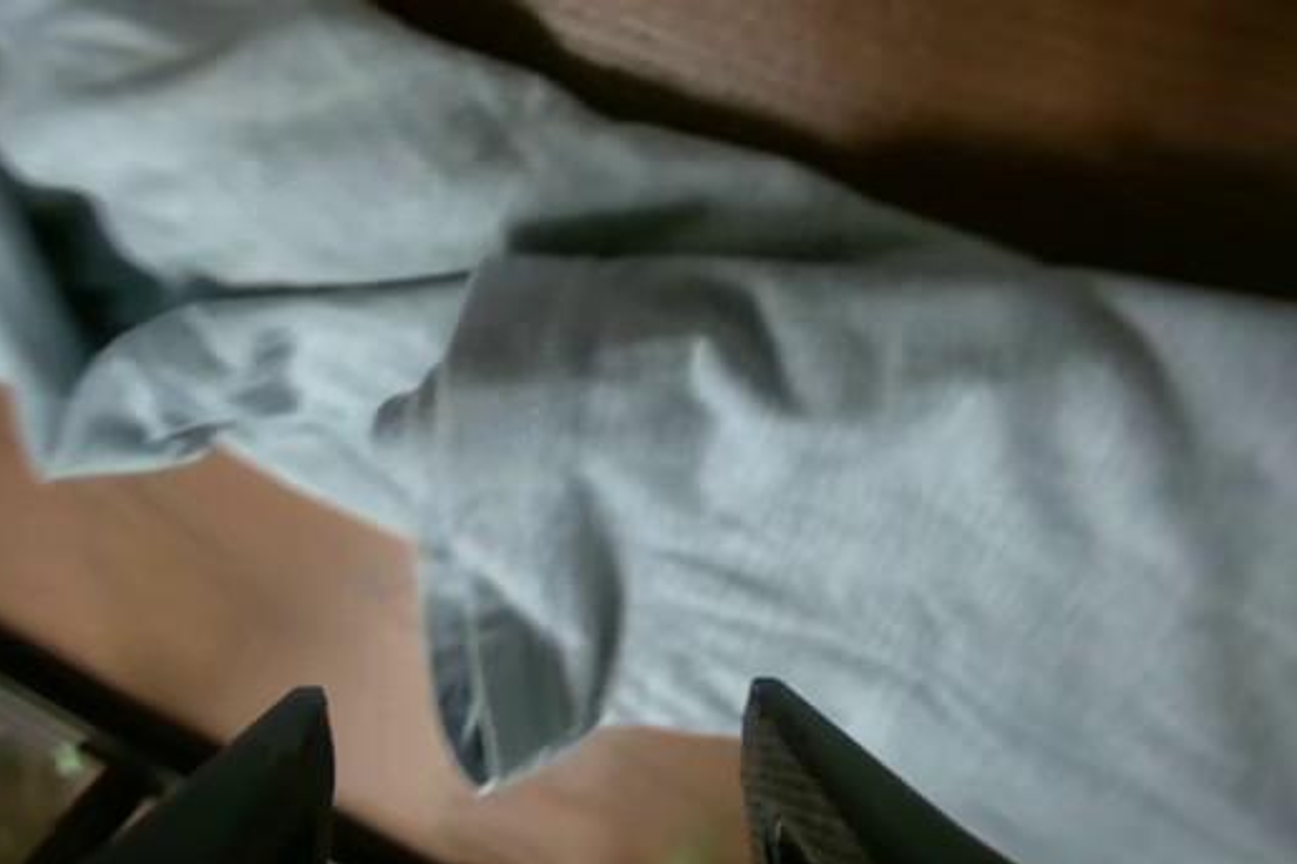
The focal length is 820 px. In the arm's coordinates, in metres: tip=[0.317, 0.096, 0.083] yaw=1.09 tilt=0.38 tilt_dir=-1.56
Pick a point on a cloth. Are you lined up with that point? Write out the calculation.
Cloth: pixel (759, 437)
Where the gripper would land: (642, 480)
Offset right in the picture ~ 0.018 m
Offset up in the picture ~ 0.011 m
Picture right, in the arm's axes = (cos(yaw), sin(yaw)) = (cos(1.09), sin(1.09)) = (0.462, 0.887)
Picture up, in the arm's axes = (-sin(yaw), cos(yaw)) = (-0.887, 0.462)
Move = offset right * picture right + offset up * picture up = 0.018 * (0.462, 0.887) + 0.011 * (-0.887, 0.462) = (-0.001, 0.021) m
Goal = tip + move = (0.317, 0.096) + (-0.001, 0.021) = (0.316, 0.117) m
Distance to move = sqrt((-0.001)**2 + 0.021**2) = 0.021 m
Lined up (within 0.02 m)? 0.021 >= 0.02, so no
